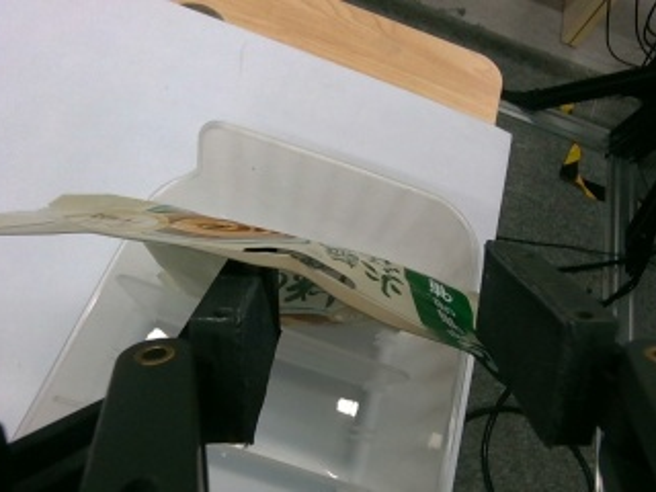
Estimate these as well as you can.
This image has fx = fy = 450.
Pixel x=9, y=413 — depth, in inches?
8.3 in
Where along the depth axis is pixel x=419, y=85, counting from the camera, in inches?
14.0 in
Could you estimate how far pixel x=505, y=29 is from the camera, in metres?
1.290 m
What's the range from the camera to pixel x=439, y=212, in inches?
7.5 in
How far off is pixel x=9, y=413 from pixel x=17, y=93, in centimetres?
18.7 cm
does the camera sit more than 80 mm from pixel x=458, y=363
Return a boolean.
true
